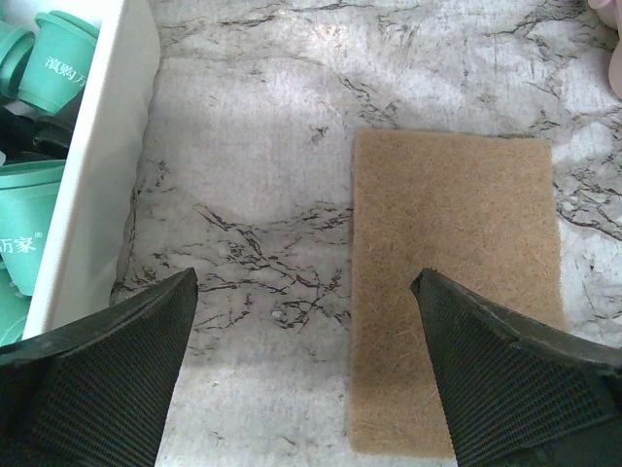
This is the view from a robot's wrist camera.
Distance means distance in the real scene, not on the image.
How far apart, point to point, are point 324,299 and point 328,419?
=> 52 mm
Looking at this photo, what's the depth of point 328,419?
=> 166 mm
point 472,335 further than 200 mm from cam
Reply YES or NO.
=> NO
What's the distance between point 262,367 and point 237,129?
=> 118 mm
